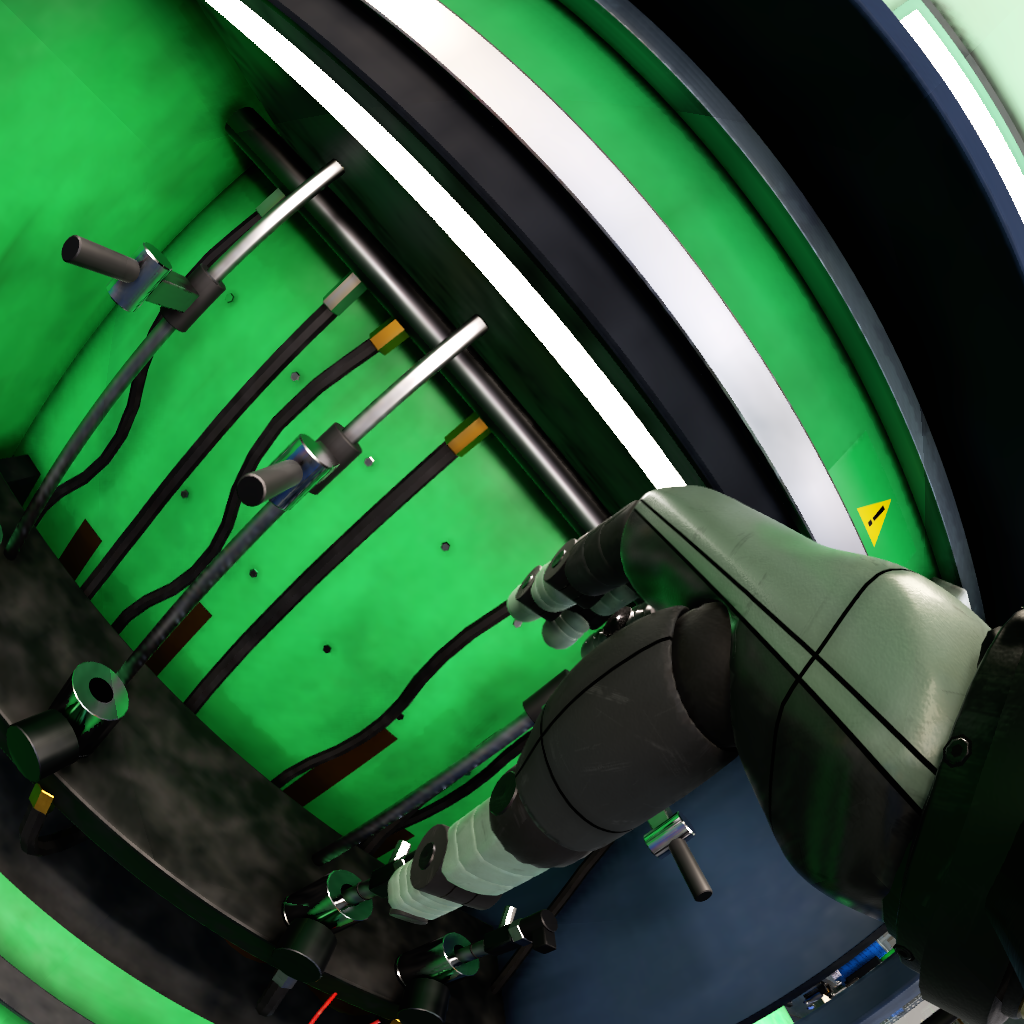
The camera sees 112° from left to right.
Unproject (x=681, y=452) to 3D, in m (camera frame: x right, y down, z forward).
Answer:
(0.071, -0.025, 0.212)

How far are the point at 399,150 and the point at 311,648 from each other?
56.7 cm

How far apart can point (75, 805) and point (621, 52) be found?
72.9 cm

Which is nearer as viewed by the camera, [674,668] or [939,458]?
[674,668]

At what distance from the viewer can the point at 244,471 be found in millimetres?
478

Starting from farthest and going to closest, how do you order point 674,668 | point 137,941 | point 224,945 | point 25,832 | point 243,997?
point 224,945
point 243,997
point 137,941
point 25,832
point 674,668

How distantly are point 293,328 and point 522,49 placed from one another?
384mm

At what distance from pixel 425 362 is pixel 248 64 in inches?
12.12

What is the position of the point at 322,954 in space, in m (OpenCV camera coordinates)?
(-0.164, 0.383, 0.320)

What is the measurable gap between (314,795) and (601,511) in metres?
0.580

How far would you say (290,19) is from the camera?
148 mm

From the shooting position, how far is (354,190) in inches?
15.11

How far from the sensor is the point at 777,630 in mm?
73

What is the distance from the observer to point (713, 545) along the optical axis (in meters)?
0.101

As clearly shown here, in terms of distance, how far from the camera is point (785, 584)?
78 millimetres

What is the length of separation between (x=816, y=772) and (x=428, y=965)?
56.3cm

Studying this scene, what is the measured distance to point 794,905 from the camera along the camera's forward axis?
0.373 metres

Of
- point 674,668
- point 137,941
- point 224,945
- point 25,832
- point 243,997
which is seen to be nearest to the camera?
point 674,668

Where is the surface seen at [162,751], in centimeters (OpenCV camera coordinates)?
(-34.6, 23.7, 40.3)

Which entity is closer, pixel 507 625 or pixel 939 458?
pixel 939 458

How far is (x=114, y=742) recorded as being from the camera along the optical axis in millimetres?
357

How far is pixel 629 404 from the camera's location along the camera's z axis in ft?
0.744

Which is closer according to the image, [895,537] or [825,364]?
[825,364]
